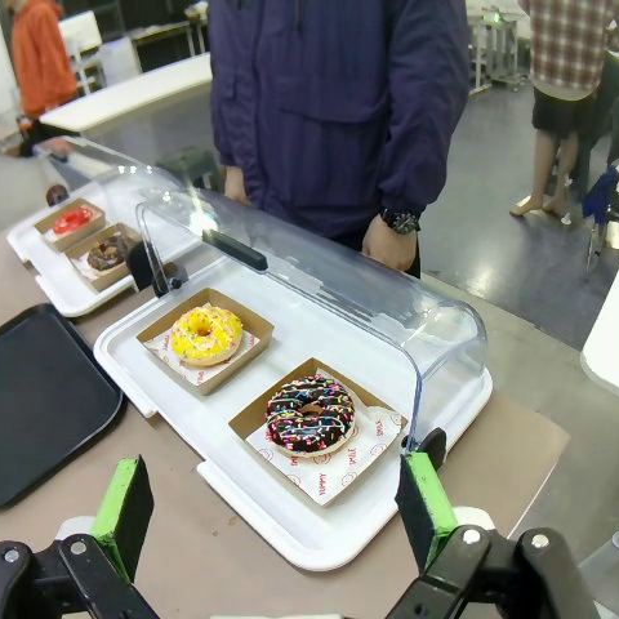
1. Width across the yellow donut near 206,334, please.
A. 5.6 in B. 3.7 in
B. 3.7 in
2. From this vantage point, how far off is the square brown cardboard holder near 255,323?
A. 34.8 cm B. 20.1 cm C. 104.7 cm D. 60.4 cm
D. 60.4 cm
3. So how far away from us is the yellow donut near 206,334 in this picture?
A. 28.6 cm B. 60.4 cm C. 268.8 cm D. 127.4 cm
B. 60.4 cm
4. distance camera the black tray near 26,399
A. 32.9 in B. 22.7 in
B. 22.7 in
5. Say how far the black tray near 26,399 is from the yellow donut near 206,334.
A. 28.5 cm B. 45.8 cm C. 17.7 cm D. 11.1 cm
A. 28.5 cm
